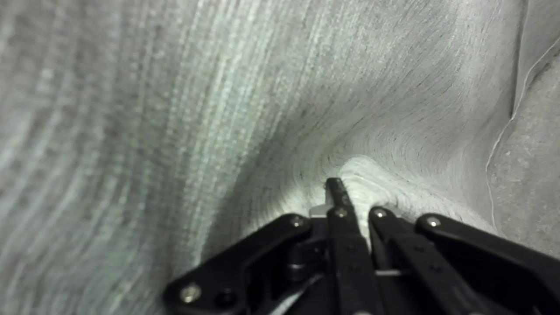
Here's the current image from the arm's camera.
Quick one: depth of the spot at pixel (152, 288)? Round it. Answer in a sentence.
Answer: From the viewpoint of this photo, the spot at pixel (152, 288) is 9 cm away.
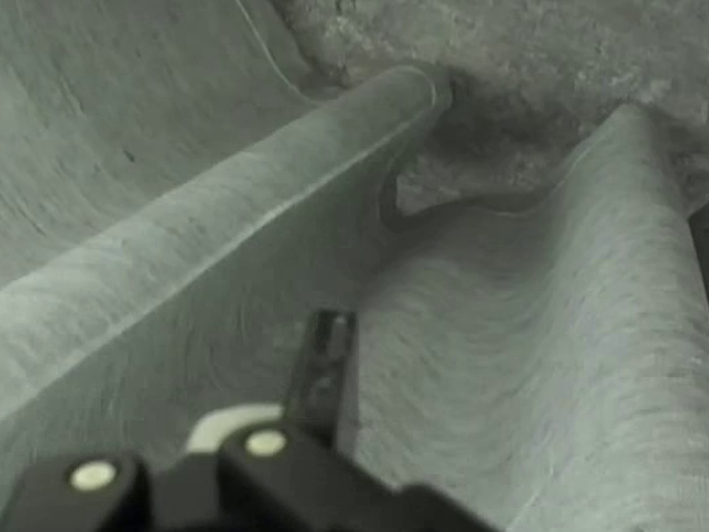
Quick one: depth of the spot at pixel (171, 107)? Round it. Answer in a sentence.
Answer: From the viewpoint of this photo, the spot at pixel (171, 107) is 95 cm away.
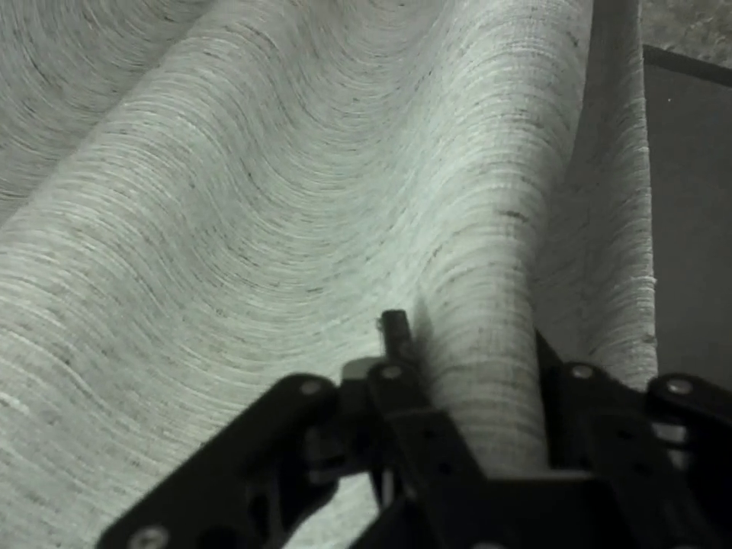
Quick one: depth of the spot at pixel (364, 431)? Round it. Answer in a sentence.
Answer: From the viewpoint of this photo, the spot at pixel (364, 431) is 12 cm away.
